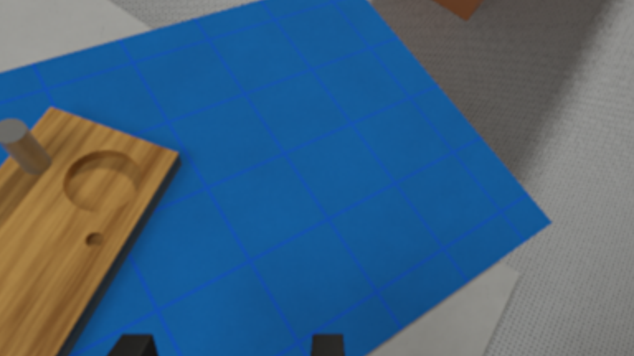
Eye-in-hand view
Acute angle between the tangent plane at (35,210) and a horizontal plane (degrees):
0
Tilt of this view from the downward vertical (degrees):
30
